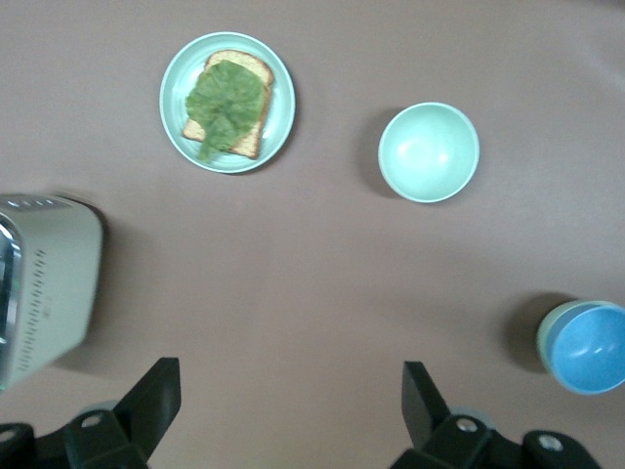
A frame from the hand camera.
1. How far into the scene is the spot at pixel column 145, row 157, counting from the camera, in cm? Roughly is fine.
59 centimeters
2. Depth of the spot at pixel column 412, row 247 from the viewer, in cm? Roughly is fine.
59 centimeters
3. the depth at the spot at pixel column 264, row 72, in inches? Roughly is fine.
22 inches
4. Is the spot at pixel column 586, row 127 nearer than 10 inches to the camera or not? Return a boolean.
false
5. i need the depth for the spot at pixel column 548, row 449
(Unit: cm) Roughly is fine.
9 centimeters
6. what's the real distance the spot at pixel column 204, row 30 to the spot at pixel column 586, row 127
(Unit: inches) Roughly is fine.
23 inches
